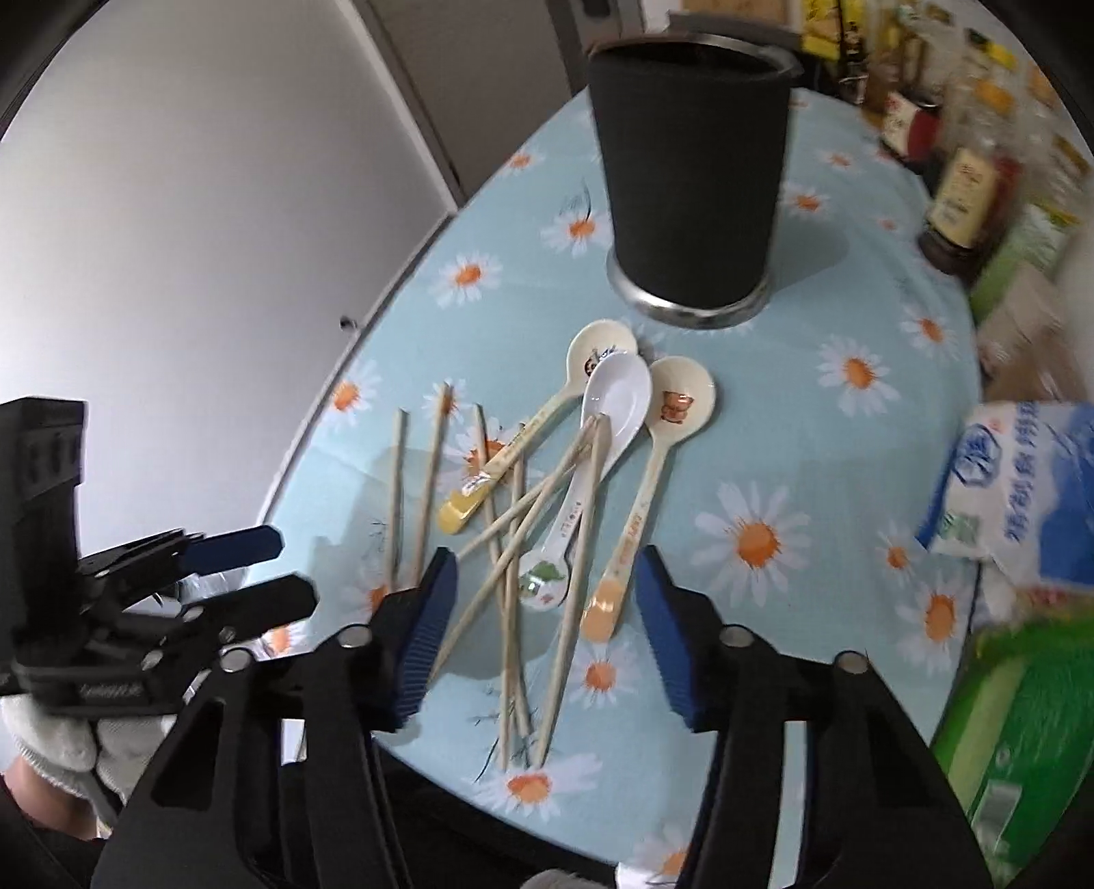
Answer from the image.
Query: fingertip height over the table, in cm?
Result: 9.7 centimeters
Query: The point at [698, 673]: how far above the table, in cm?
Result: 14.2 centimeters
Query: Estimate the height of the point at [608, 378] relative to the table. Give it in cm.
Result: 1.8 centimeters
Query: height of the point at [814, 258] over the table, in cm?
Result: 0.0 centimeters
